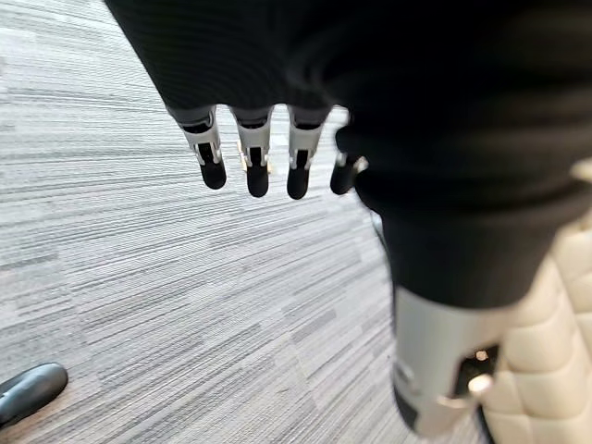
For the point at (375,228) versus the point at (409,219), closer to the camera is the point at (409,219).
Seen from the camera, the point at (215,141) lies at a depth of 15.4 centimetres.
A straight line from the point at (375,228) to the point at (67,326) would be 94.7 centimetres long.
Measured in 3D, the distance from the point at (409,219) to the point at (124,297) is 61.5 centimetres.
Straight-line distance, the point at (92,187) to the point at (215,141): 54.5 centimetres.
From the viewpoint of this photo, the point at (124,297) is 55.2 centimetres away.
The depth of the point at (67,326) is 49.1 centimetres.
